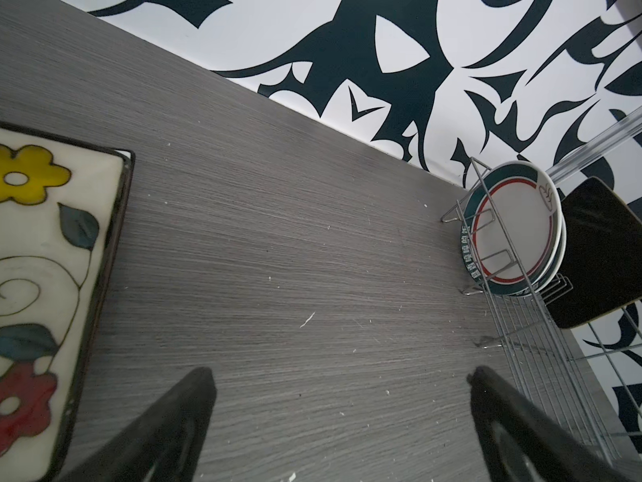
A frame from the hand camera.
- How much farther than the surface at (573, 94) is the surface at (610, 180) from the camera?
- The range offset of the surface at (610, 180) beyond the surface at (573, 94) is 8.4 centimeters.
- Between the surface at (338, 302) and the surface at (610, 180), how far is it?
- The estimated distance from the surface at (338, 302) to the surface at (610, 180) is 77.6 centimeters.
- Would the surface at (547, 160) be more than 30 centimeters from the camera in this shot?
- Yes.
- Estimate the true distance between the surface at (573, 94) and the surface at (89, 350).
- The real-world distance between the surface at (573, 94) and the surface at (89, 350) is approximately 83.6 centimeters.
